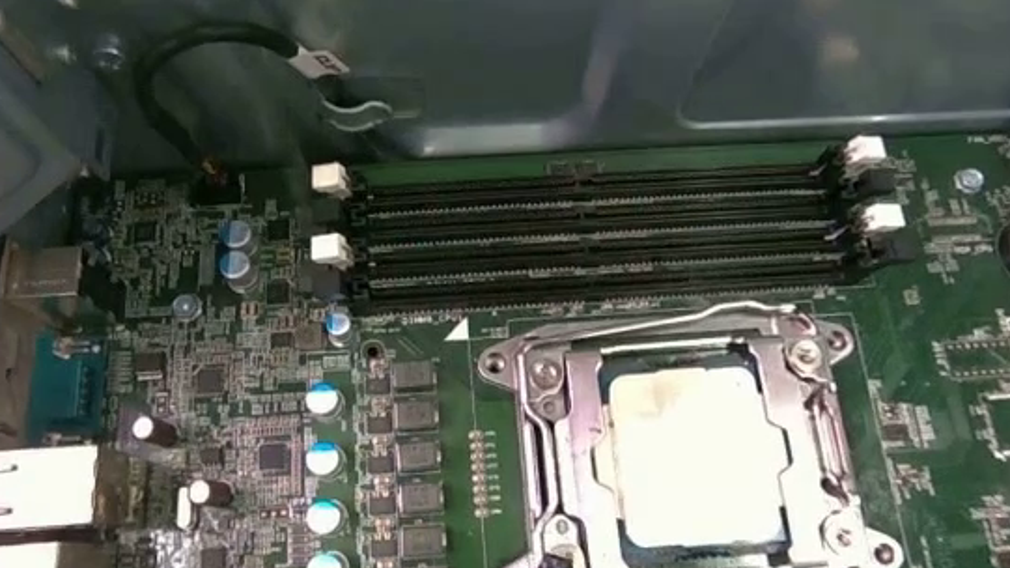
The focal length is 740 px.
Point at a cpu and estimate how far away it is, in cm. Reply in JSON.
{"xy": [702, 453], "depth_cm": 18.7}
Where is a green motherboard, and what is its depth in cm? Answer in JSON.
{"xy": [990, 327], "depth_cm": 20.9}
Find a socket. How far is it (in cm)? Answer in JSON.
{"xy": [531, 402], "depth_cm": 19.3}
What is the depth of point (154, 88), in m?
0.17
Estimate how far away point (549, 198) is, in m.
0.21
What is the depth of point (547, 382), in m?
0.19
